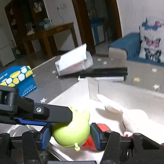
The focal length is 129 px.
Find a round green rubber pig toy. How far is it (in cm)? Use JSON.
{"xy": [71, 135], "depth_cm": 12.6}
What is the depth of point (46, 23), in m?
2.390
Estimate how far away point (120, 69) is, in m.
0.392
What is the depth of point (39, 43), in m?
3.744
